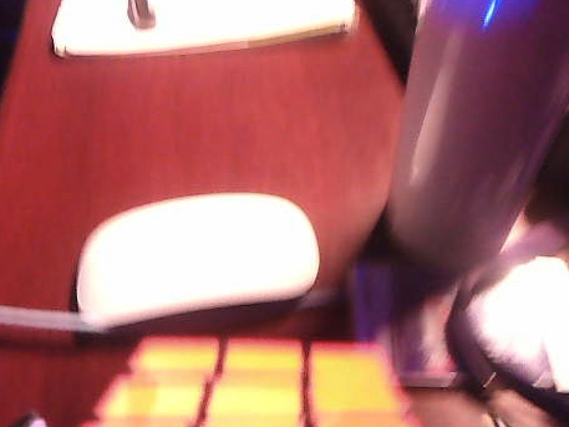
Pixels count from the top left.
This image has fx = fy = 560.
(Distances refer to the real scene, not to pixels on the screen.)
the spot at pixel (249, 91) / the spot at pixel (208, 35) distance: 0.06 meters
the spot at pixel (131, 71) minus the spot at pixel (23, 197) depth: 0.08 meters
the spot at pixel (208, 35) vs the spot at pixel (11, 384) depth delta: 0.16 meters
the spot at pixel (387, 44) to the spot at pixel (460, 279) straight line: 0.22 meters
the spot at pixel (460, 279)/the spot at pixel (387, 44) farther from lens: the spot at pixel (387, 44)
the spot at pixel (249, 91) distance from lens: 0.38 meters
